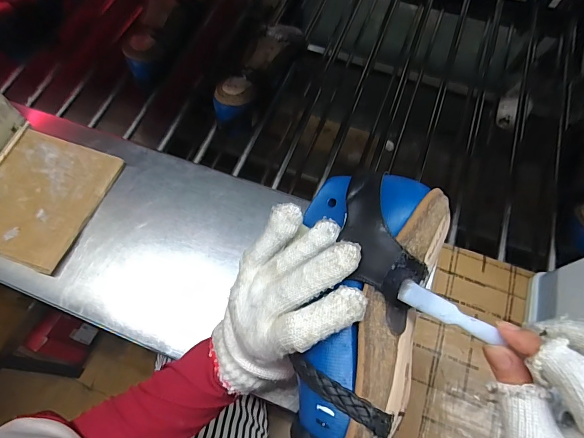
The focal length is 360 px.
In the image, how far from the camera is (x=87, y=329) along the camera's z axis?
1.03 metres

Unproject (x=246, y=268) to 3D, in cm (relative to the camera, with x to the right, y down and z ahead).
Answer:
(-3.4, 3.6, 26.4)

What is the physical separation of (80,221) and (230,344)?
301 millimetres

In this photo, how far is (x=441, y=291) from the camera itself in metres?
0.42

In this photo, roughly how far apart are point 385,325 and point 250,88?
1.379 feet

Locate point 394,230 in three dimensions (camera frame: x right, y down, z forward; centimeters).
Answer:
(6.2, 0.7, 22.6)

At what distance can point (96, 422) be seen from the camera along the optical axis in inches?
12.47

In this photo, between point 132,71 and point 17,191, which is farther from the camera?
point 132,71

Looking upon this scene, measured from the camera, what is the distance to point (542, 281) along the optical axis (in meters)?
0.41

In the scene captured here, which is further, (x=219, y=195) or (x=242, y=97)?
(x=242, y=97)

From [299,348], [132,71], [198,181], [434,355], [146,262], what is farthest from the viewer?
[132,71]

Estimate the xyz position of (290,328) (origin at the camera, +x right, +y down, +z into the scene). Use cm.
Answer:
(-0.1, 6.5, 21.6)

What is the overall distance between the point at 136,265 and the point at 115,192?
0.11 m

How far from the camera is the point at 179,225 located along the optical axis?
45.4cm

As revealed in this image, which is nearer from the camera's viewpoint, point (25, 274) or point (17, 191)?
point (25, 274)

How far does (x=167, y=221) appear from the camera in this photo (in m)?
0.46

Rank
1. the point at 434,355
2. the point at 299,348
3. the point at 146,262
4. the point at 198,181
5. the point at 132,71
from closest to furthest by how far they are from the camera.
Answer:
the point at 299,348 → the point at 434,355 → the point at 146,262 → the point at 198,181 → the point at 132,71

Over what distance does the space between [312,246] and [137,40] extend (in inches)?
20.07

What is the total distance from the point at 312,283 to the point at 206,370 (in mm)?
141

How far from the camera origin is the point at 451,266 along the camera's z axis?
17.24 inches

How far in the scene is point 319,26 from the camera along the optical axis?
1123 millimetres

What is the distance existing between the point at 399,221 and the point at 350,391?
104mm

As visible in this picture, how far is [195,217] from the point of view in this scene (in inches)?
18.11
